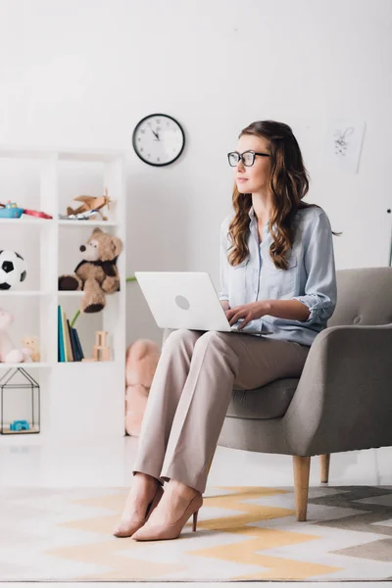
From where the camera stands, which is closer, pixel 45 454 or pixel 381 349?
pixel 381 349

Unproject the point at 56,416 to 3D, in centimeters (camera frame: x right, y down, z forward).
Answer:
(-63, 55, 427)

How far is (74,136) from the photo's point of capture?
4.70 m

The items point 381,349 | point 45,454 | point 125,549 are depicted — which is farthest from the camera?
point 45,454

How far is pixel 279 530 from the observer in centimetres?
235

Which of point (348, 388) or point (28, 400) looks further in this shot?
point (28, 400)

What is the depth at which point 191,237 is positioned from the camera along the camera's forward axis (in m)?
4.82

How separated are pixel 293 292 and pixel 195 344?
382 mm

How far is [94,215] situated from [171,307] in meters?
2.01

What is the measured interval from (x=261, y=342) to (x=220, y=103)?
8.55 feet

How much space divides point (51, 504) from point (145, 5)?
2.90 metres

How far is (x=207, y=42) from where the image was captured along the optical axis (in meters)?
4.81

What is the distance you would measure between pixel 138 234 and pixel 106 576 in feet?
9.85

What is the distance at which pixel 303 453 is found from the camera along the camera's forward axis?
244 cm

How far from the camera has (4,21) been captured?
4.63 m

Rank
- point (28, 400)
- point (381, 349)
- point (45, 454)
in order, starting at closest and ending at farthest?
point (381, 349) < point (45, 454) < point (28, 400)

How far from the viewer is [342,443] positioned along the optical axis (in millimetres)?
2506

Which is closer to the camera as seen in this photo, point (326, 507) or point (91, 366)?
point (326, 507)

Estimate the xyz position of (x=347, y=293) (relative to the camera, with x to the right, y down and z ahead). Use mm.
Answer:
(499, -2, 3123)

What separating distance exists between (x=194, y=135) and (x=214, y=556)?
10.0ft

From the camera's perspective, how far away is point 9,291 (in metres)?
4.21

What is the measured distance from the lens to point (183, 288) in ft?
7.79

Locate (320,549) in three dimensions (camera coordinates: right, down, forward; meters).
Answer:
(0.28, 0.58, 2.15)
